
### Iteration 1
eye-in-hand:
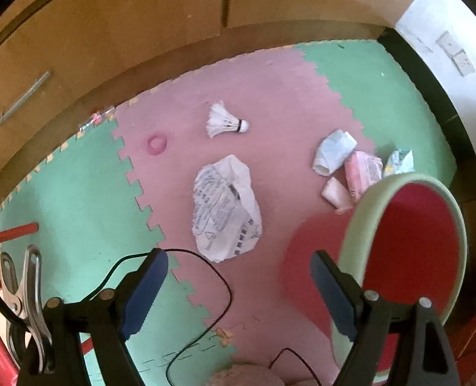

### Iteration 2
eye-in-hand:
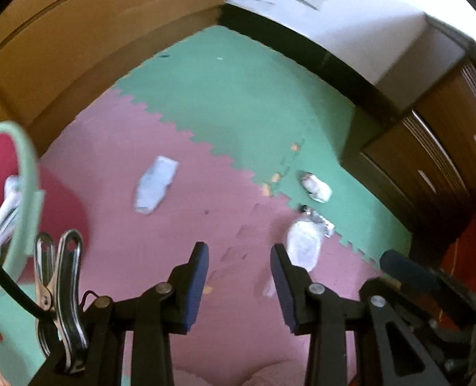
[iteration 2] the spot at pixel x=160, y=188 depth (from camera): 41.2 cm
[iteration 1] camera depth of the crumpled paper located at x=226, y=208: 33.5 cm
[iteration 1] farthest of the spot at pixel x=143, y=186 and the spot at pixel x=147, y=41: the spot at pixel x=143, y=186
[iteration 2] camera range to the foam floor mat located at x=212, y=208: 44.5 cm
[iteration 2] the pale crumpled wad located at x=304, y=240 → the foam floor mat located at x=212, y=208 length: 20.3 cm
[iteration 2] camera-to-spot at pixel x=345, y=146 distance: 56.9 cm
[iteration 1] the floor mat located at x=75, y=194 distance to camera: 35.8 cm
